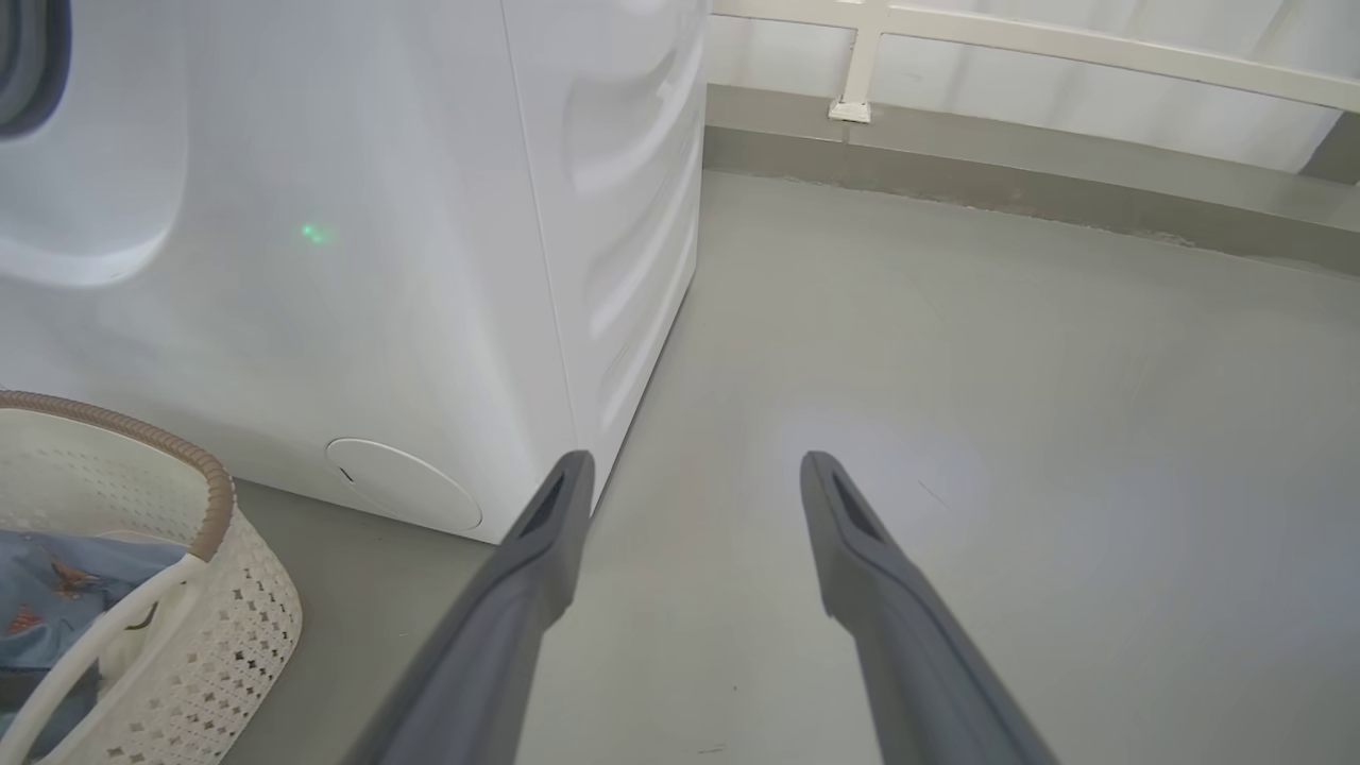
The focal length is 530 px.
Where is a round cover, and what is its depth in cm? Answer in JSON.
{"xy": [403, 486], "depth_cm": 34.3}
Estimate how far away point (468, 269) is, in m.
0.19
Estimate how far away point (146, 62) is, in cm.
17.9
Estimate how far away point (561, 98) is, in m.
0.22
